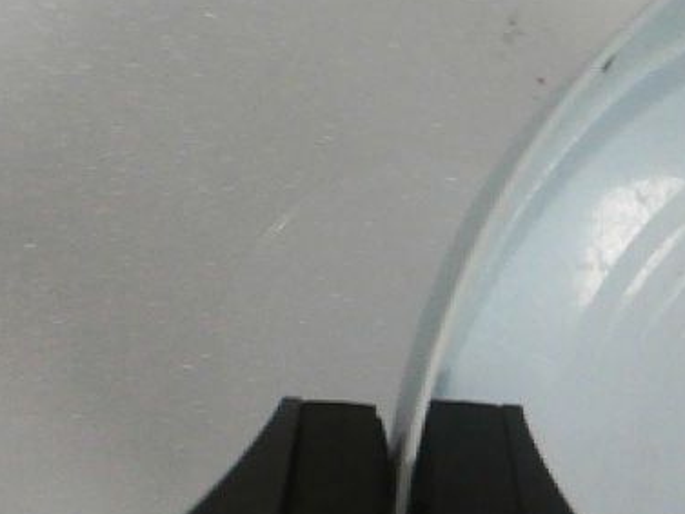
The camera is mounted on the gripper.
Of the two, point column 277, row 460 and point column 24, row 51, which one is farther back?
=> Point column 24, row 51.
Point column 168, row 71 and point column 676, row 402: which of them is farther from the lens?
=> Point column 168, row 71.
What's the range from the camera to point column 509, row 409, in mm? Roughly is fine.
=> 114 mm.
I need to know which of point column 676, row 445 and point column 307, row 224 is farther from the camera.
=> Point column 307, row 224.
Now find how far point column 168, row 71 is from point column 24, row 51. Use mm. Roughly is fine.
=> 34 mm.
